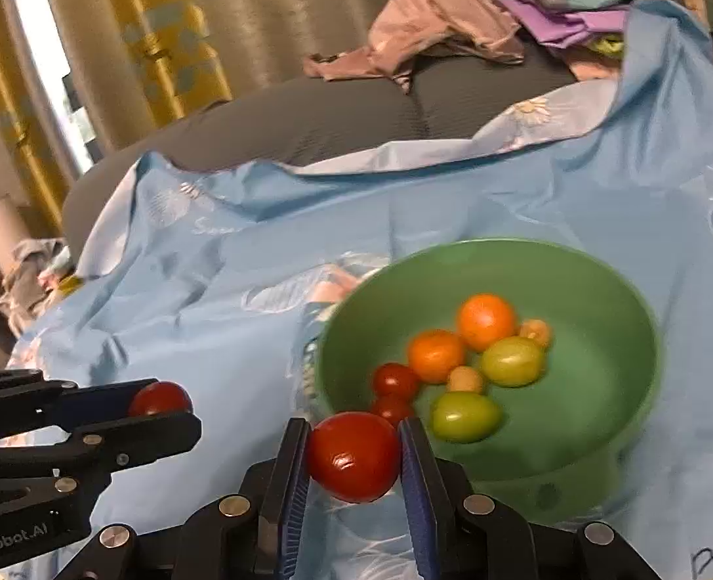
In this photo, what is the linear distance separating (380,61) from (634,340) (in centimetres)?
58.6

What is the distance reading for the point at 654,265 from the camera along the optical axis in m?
0.334

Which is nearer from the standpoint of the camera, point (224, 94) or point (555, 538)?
point (555, 538)

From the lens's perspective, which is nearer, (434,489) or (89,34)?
(434,489)

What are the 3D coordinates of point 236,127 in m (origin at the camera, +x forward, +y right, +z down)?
(0.643, -0.207, -0.285)

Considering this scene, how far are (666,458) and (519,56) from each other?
1.980 ft

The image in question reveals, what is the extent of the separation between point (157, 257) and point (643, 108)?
2.638ft

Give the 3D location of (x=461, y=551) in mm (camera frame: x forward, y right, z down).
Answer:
(65, 21, 50)

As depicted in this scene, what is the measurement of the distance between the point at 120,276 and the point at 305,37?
2.548ft

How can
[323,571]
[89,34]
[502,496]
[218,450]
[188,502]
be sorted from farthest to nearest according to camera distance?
[89,34] > [218,450] > [188,502] > [323,571] > [502,496]

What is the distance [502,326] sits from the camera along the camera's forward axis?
0.924ft

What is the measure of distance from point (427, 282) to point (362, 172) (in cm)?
35.7

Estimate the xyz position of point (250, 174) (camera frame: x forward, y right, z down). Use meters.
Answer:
(0.612, -0.167, -0.186)

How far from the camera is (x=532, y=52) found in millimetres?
551

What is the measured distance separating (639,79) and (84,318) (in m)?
0.907

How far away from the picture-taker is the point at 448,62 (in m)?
0.587

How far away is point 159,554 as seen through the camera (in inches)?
2.35

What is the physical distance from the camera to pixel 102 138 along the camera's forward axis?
0.935m

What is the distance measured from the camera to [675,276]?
31.2 centimetres

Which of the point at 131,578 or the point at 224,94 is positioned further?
the point at 224,94

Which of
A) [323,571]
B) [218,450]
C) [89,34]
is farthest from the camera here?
[89,34]

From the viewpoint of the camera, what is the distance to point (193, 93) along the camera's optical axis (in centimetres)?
98.0

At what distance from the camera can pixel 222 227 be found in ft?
2.206
